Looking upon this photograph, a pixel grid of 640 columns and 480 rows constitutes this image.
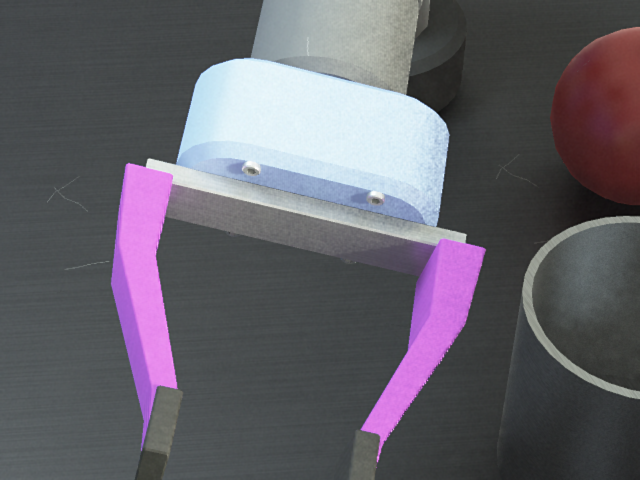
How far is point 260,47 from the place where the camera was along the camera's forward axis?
417mm

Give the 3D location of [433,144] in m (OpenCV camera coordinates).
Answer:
(0.031, -0.026, 0.401)

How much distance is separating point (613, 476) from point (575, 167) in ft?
0.552

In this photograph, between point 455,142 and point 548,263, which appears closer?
point 548,263

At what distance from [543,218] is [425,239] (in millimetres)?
223

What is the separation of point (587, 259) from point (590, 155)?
0.312 ft

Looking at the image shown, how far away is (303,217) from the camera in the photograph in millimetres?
394

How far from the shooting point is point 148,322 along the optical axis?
0.366 metres

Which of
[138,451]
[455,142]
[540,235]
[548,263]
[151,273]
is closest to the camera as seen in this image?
[151,273]

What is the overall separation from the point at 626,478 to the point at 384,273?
15.5 cm

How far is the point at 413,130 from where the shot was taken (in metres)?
0.398

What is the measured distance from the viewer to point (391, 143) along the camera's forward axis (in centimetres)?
39.3

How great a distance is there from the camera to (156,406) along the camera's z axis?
1.164 feet

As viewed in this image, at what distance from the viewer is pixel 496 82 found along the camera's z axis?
0.674 meters

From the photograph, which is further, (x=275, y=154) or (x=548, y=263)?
(x=548, y=263)

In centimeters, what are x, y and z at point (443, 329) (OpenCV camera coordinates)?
(3.2, 2.3, 38.1)

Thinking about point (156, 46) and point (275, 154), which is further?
point (156, 46)

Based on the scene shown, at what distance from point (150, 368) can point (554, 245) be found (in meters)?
0.172

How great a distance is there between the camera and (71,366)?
21.64 inches

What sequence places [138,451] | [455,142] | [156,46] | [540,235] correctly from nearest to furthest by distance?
1. [138,451]
2. [540,235]
3. [455,142]
4. [156,46]

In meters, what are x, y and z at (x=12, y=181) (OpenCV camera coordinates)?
(-0.130, -0.025, 0.622)

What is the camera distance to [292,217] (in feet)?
1.296
